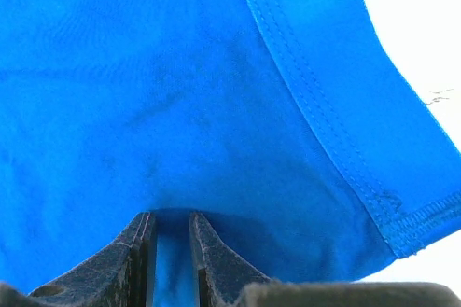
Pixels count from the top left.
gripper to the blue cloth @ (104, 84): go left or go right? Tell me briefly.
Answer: The side of the gripper that the blue cloth @ (104, 84) is on is the left.
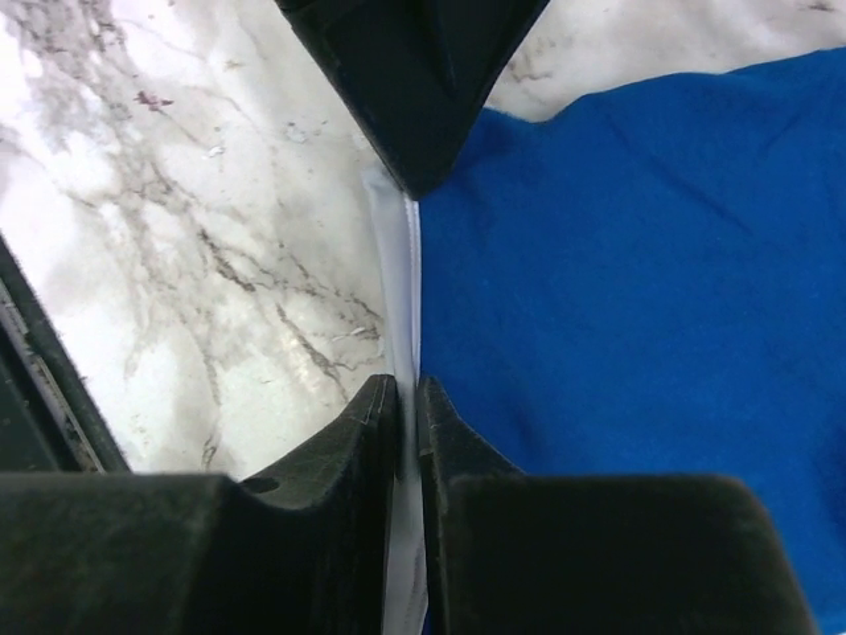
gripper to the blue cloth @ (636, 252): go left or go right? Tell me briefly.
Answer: The side of the gripper that the blue cloth @ (636, 252) is on is the right.
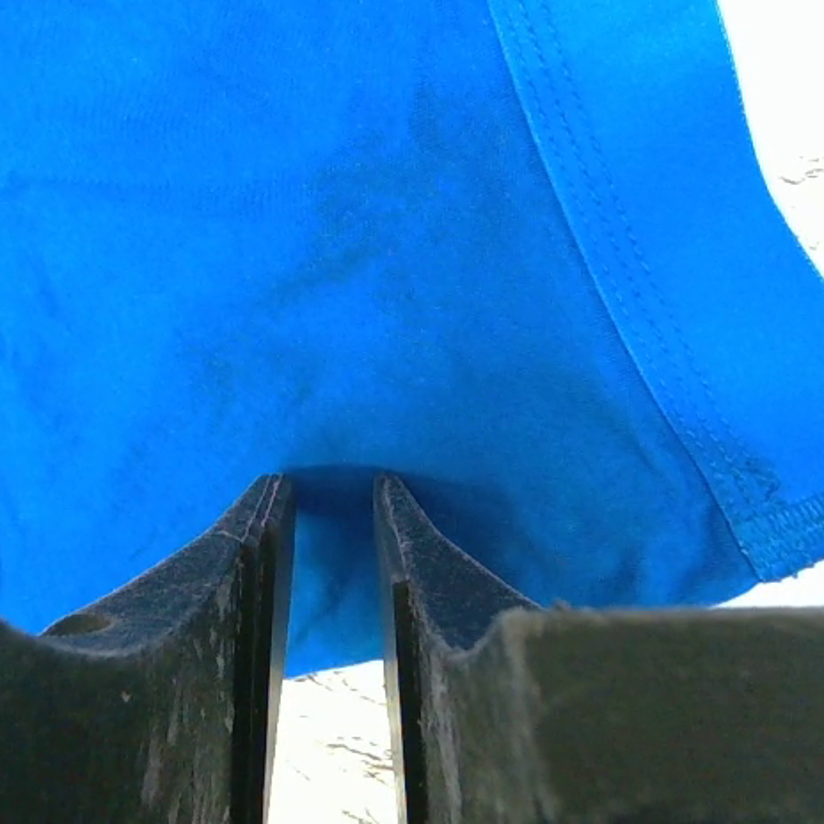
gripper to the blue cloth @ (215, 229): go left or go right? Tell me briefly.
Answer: The side of the gripper that the blue cloth @ (215, 229) is on is the left.
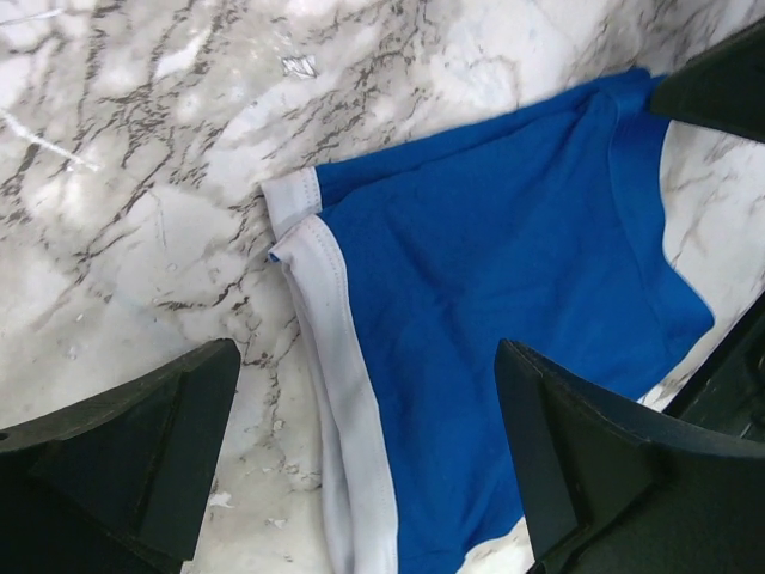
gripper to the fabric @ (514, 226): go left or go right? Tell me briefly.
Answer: The side of the gripper that the fabric @ (514, 226) is on is the right.
